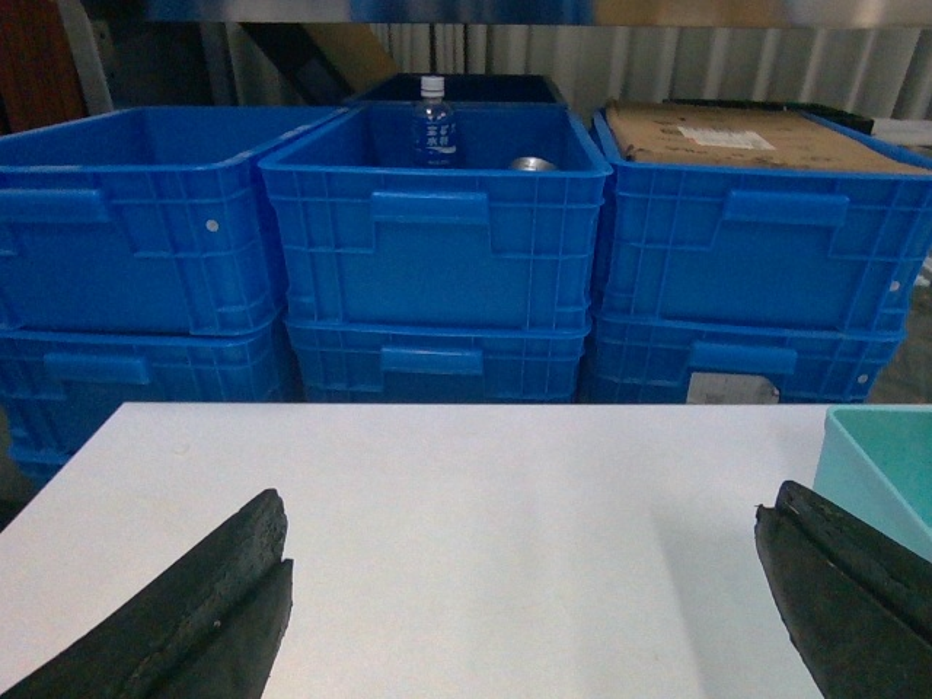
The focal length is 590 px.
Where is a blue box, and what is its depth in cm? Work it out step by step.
Location: (481, 243)
Opposite edges: (278, 215), (595, 218)
Size in the image = sqrt((595 - 278)^2 + (218 - 215)^2) = 317 px
Real size: about 29.2 cm
Distance from the camera = focal length * real size / size in the image = 590 * 29.2 / 317 = 54.3 cm
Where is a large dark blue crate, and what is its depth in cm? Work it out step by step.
Location: (736, 246)
Opposite edges: (743, 325), (764, 169)
Size in the image = sqrt((764 - 743)^2 + (325 - 169)^2) = 157 px
Real size: about 15.8 cm
Distance from the camera = focal length * real size / size in the image = 590 * 15.8 / 157 = 59.4 cm
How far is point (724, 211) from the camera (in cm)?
54.4
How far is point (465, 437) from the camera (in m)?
0.528
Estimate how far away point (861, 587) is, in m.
0.080
